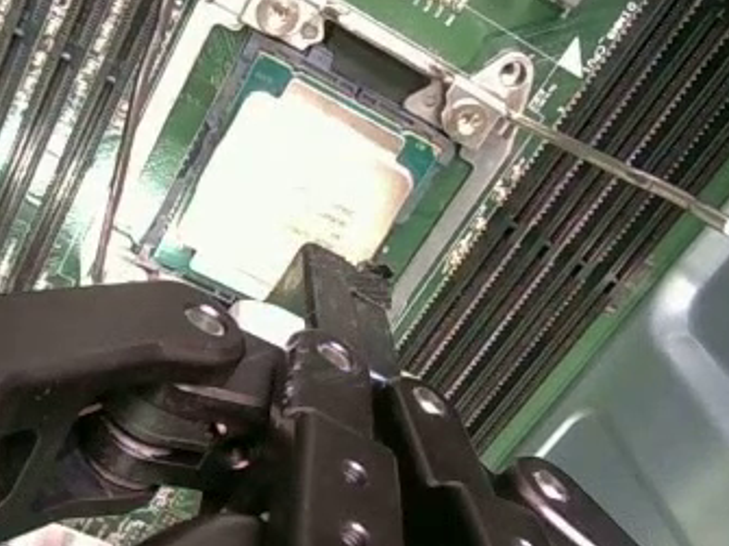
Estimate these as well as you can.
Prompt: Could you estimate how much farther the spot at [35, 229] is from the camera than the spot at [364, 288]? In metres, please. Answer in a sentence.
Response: Depth difference is 0.029 m.

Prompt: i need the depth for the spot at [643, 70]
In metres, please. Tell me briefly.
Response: 0.196 m from the camera.

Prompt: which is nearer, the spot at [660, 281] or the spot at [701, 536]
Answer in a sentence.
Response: It looks like the spot at [701, 536] is nearer.

